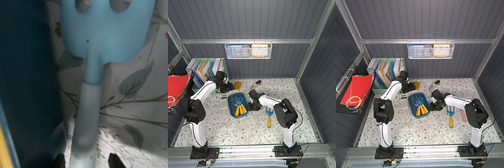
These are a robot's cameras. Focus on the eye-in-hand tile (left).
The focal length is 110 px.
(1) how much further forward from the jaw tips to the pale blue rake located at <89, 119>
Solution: 0.5in
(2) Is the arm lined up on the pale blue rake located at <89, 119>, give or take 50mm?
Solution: yes
